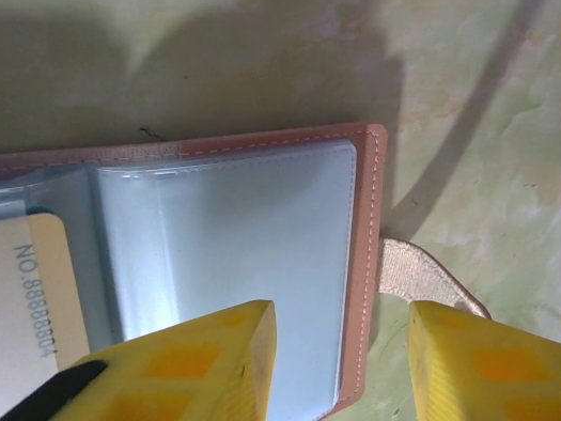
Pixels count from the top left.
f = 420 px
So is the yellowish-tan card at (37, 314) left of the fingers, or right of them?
Left.
